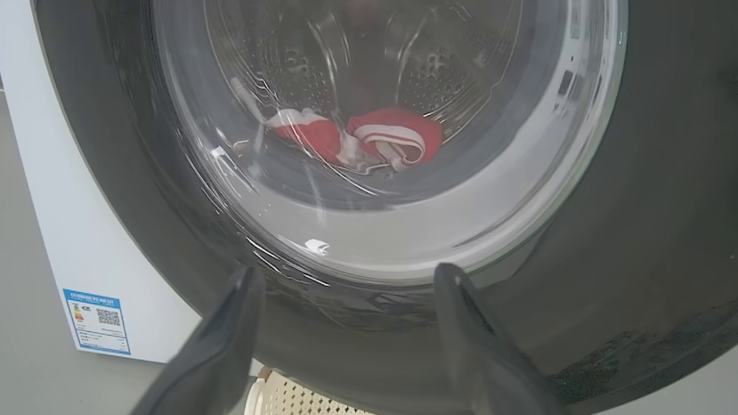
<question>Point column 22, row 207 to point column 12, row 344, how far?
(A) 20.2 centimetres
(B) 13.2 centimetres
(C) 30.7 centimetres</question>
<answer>C</answer>
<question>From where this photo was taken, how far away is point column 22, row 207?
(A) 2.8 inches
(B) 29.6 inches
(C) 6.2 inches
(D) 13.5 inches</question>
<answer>B</answer>
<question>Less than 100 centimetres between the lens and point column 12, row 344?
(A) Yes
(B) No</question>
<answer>A</answer>
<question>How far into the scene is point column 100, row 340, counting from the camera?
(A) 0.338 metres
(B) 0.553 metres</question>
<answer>B</answer>
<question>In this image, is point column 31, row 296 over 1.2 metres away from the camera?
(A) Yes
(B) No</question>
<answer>B</answer>
